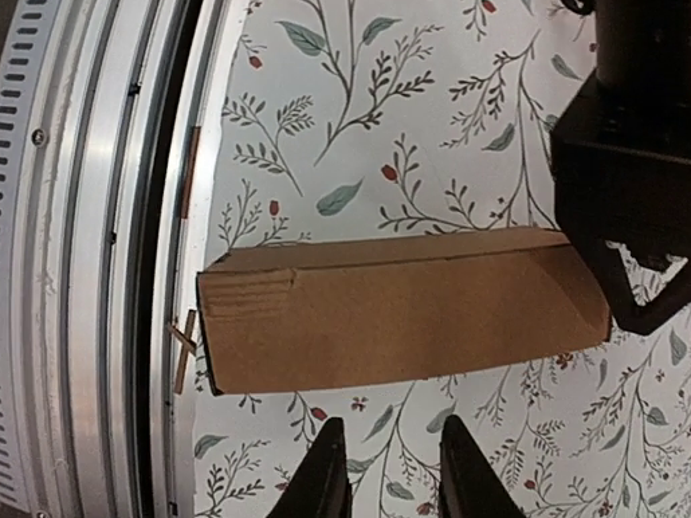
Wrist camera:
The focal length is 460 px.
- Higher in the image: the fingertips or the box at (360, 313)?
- the box at (360, 313)
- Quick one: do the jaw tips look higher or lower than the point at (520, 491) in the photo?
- higher
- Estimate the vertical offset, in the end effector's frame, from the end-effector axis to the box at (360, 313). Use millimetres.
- 22 mm down
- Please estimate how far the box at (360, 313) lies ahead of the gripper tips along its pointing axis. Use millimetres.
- 73 mm
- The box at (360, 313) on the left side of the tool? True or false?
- true
